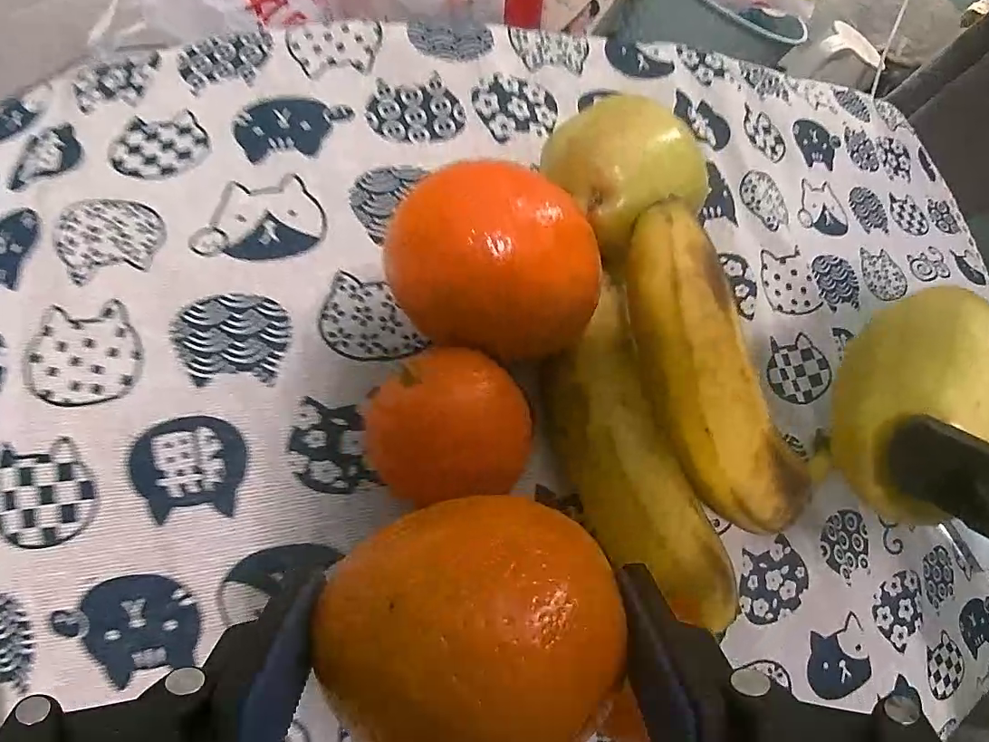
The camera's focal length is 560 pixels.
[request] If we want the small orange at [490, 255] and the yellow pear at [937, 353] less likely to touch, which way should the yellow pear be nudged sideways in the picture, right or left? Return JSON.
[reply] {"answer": "right"}
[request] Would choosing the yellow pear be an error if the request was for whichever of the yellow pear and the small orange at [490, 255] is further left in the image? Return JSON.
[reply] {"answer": "yes"}
